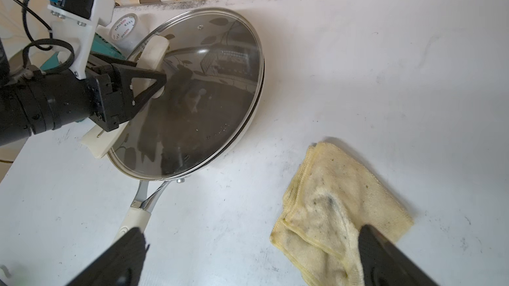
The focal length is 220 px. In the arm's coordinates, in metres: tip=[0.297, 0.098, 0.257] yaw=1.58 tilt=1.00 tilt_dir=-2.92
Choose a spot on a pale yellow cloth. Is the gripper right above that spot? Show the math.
Pale yellow cloth: pixel (336, 198)
Spot straight below the gripper: (300, 244)
Offset right in the image: about 0.051 m
Offset up in the image: about 0.047 m
Image right, in the arm's axes = (cos(yaw), sin(yaw)) = (cos(1.58), sin(1.58)) = (-0.009, 1.000)
Image up, in the arm's axes = (-sin(yaw), cos(yaw)) = (-1.000, -0.009)
Move = offset right * image right + offset up * image up = 0.051 * (-0.009, 1.000) + 0.047 * (-1.000, -0.009) = (-0.047, 0.051) m
Target = tip + move = (0.297, 0.098) + (-0.047, 0.051) = (0.250, 0.149) m
Length of the move = sqrt((-0.047)^2 + 0.051^2) = 0.069 m
Lined up (within 0.02 m)? 0.069 >= 0.02, so no
